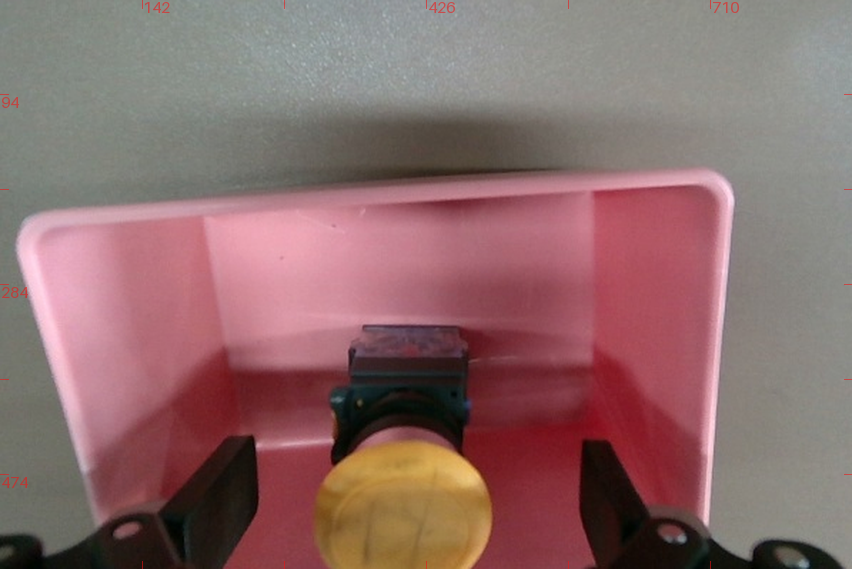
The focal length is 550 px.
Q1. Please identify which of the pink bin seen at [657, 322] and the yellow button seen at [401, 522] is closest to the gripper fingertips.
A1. The yellow button.

